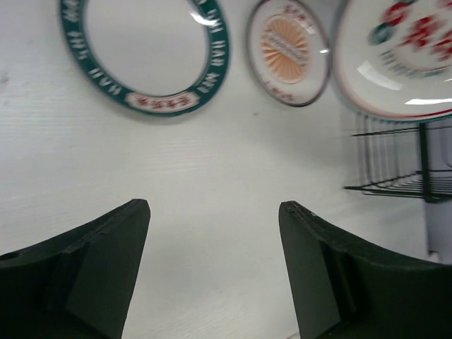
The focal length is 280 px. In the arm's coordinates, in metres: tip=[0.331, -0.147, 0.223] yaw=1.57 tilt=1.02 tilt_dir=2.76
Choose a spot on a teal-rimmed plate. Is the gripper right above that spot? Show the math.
Teal-rimmed plate: pixel (148, 56)
Going straight down, the gripper lands at: (128, 192)
Offset right in the image ≈ 0.020 m
Offset up in the image ≈ 0.166 m
Image right, in the arm's axes = (cos(yaw), sin(yaw)) = (cos(1.57), sin(1.57)) = (0.001, 1.000)
Image up, in the arm's axes = (-sin(yaw), cos(yaw)) = (-1.000, 0.001)
Move = offset right * image right + offset up * image up = 0.020 * (0.001, 1.000) + 0.166 * (-1.000, 0.001) = (-0.166, 0.020) m
Target = tip + move = (0.331, -0.147) + (-0.166, 0.020) = (0.165, -0.127) m
Length of the move = sqrt((-0.166)^2 + 0.020^2) = 0.167 m
Lined up (within 0.02 m)? 0.167 >= 0.02, so no
